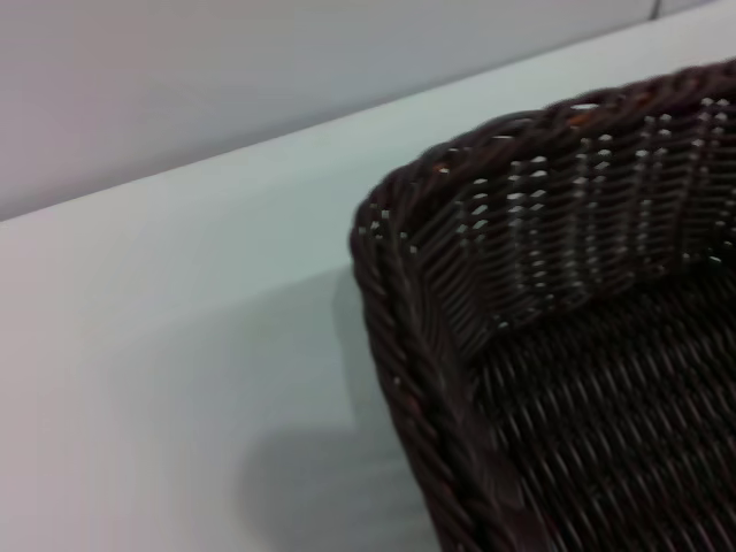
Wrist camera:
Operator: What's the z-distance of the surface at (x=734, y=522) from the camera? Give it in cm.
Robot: 33.1 cm
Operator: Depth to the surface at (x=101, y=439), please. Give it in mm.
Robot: 370 mm
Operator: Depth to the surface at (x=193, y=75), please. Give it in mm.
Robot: 417 mm
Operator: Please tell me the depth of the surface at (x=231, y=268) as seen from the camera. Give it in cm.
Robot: 42.5 cm
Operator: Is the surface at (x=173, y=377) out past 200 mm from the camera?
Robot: yes
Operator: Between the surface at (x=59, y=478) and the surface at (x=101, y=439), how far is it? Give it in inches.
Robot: 1.1 in
